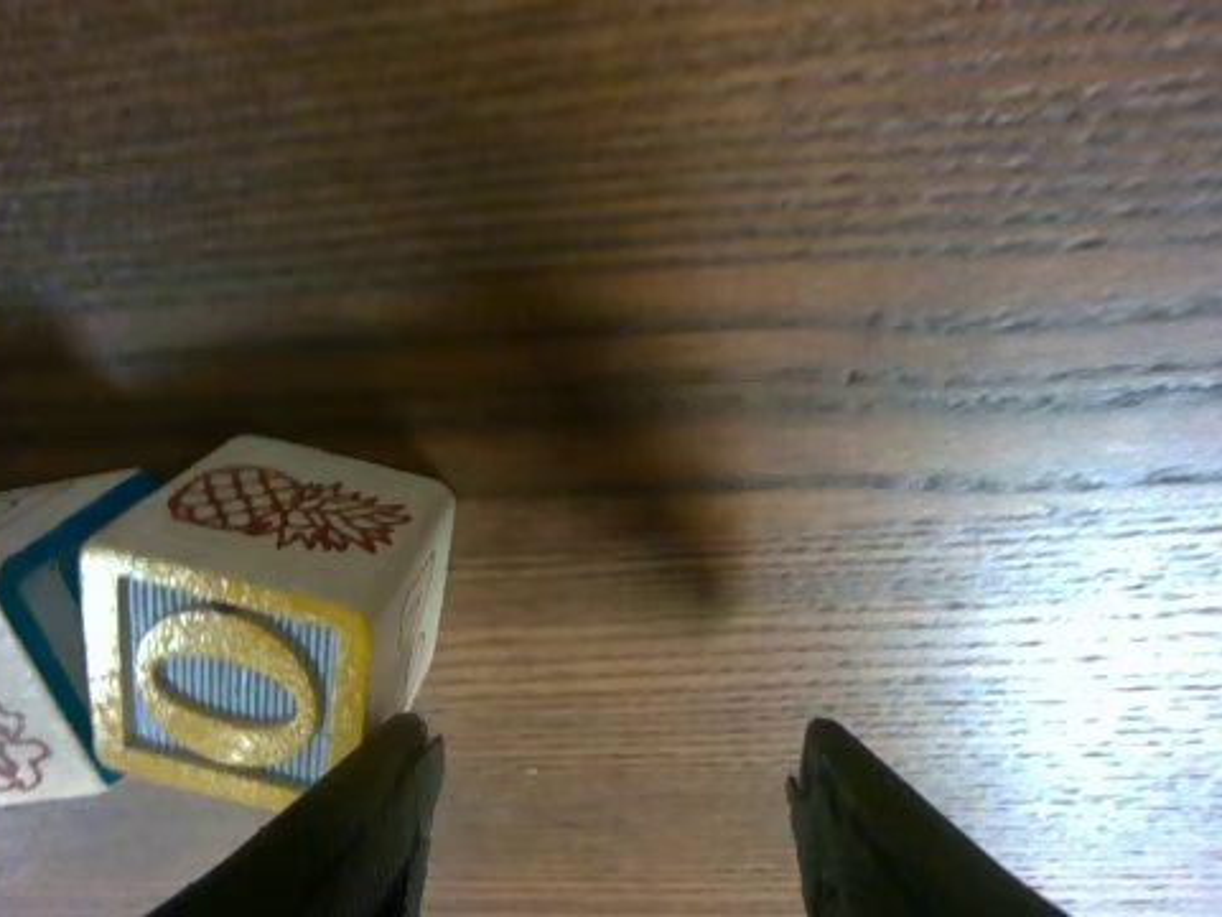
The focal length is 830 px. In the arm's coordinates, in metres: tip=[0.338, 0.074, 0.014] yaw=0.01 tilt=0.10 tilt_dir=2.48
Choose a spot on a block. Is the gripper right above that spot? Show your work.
Block: pixel (266, 574)
Spot straight below the gripper: (624, 646)
Offset right in the picture ≈ -0.035 m
Offset up in the picture ≈ 0.025 m
Picture right, in the arm's axes = (cos(yaw), sin(yaw)) = (cos(0.01), sin(0.01)) = (1.000, 0.010)
Picture up, in the arm's axes = (-sin(yaw), cos(yaw)) = (-0.010, 1.000)
Move = offset right × picture right + offset up × picture up = -0.035 × (1.000, 0.010) + 0.025 × (-0.010, 1.000) = (-0.035, 0.025) m
New position = tip + move = (0.338, 0.074) + (-0.035, 0.025) = (0.303, 0.099) m
Distance to move = √((-0.035)² + 0.025²) = 0.043 m
Lined up (within 0.02 m)? 0.043 ≥ 0.02, so no
